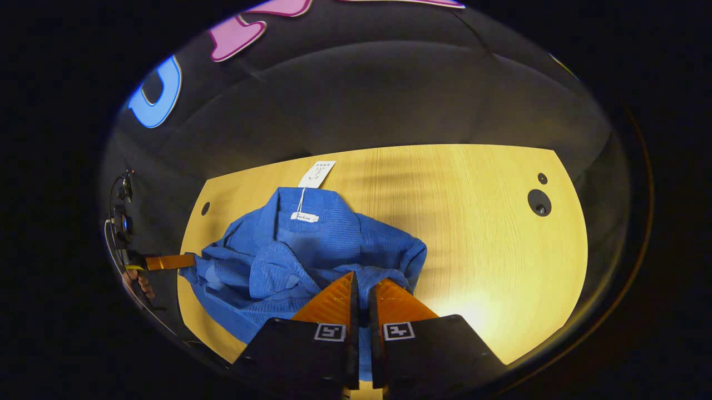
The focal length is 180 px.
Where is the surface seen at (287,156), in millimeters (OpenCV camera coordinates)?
(-167, -128, 377)

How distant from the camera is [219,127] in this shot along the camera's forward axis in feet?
0.85

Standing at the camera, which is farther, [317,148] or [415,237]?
[317,148]

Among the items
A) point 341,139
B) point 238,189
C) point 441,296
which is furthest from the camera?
point 238,189

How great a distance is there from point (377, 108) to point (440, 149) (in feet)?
0.49

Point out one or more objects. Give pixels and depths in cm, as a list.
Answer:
- worktop [489,233]: 20.3 cm

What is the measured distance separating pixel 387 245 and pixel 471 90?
0.976 ft

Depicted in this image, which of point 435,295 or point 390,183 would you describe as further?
point 390,183

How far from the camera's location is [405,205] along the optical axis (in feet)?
0.86

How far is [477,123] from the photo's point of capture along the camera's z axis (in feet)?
0.77

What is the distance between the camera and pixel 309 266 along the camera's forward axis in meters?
0.24

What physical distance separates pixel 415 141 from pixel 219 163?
0.53 meters

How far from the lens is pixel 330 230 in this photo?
259mm

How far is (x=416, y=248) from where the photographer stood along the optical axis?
210mm

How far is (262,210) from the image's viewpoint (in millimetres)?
319

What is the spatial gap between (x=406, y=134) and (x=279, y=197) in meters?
0.28

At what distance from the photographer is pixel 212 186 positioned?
18.56 inches

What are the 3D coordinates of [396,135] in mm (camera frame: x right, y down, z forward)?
(70, -147, 300)
